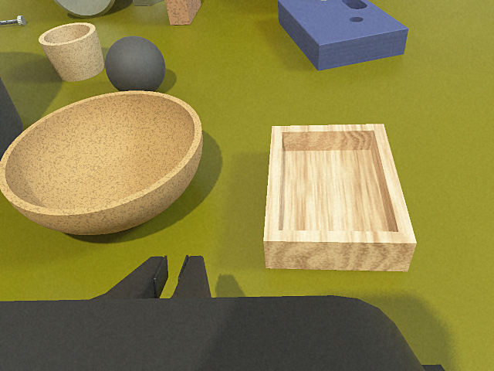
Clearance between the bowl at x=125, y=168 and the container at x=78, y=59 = 0.096 m
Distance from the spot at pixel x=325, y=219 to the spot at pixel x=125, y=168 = 0.114 m
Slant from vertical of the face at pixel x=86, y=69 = 9 degrees
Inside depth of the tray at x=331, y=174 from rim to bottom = 0.012 m
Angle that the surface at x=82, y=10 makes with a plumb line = 1 degree
